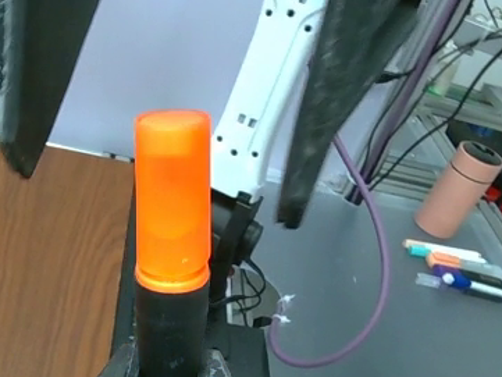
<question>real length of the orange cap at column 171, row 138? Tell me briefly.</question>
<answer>About 36 millimeters, I think.</answer>
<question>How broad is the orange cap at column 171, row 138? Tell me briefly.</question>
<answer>It measures about 14 millimeters.</answer>
